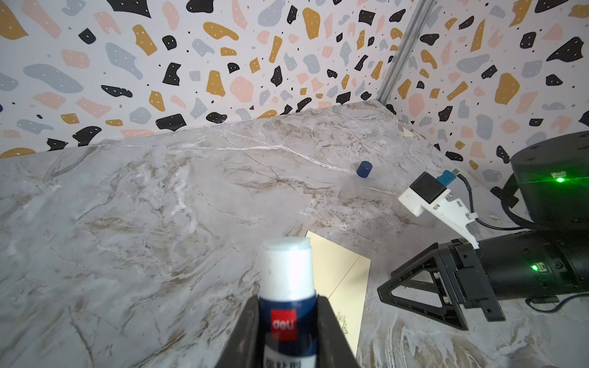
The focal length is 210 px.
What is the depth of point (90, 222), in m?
0.306
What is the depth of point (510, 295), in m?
0.193
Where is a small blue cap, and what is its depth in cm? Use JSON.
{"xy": [365, 167], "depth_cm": 43.7}
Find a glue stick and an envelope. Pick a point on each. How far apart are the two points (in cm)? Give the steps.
Glue stick: pixel (287, 294), depth ≈ 8.3 cm
Envelope: pixel (340, 267), depth ≈ 31.9 cm
Offset across the image ≈ 10.5 cm
Depth offset = 31.9 - 8.3 = 23.6 cm
Total distance = √(offset across the image² + depth offset²) = √(10.5² + 23.6²) = 25.8 cm
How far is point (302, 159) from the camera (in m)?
0.458
